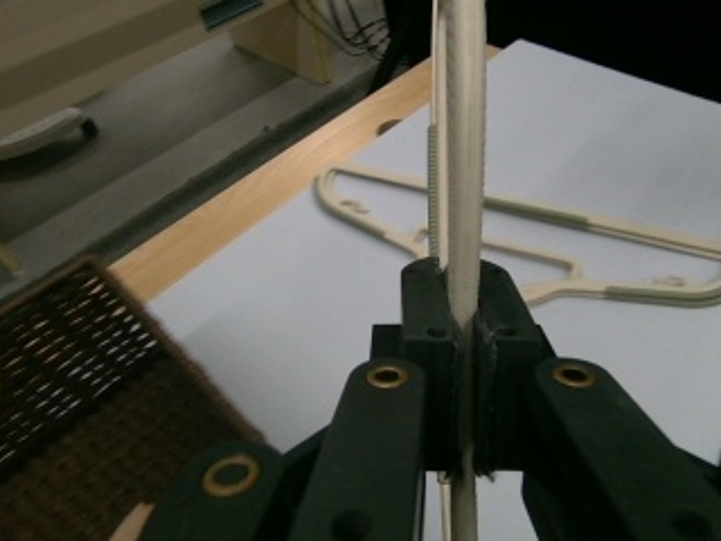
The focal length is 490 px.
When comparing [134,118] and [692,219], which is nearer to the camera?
[692,219]

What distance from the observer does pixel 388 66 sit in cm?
146.5

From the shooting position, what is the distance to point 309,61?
1.765 m

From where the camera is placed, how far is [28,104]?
48.19 inches

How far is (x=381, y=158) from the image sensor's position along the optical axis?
54.7 cm

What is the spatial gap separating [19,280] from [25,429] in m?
1.190

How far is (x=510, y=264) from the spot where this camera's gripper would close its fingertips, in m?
0.340

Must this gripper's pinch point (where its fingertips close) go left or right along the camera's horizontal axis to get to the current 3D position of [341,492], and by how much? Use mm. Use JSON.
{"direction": "left", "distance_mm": 21}

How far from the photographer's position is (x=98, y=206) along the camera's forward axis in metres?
1.501

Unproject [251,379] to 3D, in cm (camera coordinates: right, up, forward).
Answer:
(-8.5, -8.6, 39.3)

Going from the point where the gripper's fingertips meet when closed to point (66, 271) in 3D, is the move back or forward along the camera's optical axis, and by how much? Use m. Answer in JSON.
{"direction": "forward", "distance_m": 0.216}

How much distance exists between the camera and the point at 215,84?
1875mm

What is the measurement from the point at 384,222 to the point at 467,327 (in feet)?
1.316

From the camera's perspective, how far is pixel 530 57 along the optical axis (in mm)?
647

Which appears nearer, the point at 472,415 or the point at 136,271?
the point at 472,415

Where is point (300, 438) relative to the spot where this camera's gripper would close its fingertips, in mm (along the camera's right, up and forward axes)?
(-62, -115, 246)

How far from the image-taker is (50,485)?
0.353 m

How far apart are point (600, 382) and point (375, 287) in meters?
0.367

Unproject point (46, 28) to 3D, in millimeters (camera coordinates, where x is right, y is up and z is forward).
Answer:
(-720, 558, 1169)

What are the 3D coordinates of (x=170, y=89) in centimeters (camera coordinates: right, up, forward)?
(-71.6, 68.8, 189.6)

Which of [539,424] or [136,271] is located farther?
[136,271]

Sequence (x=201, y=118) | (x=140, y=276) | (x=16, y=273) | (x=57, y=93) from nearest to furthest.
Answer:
1. (x=140, y=276)
2. (x=57, y=93)
3. (x=16, y=273)
4. (x=201, y=118)

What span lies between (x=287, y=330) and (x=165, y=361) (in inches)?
3.90

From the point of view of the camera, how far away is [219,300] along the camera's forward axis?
0.448 m

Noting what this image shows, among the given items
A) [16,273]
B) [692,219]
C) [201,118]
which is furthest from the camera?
[201,118]

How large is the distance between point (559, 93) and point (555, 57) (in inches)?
3.50

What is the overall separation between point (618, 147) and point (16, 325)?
560 millimetres
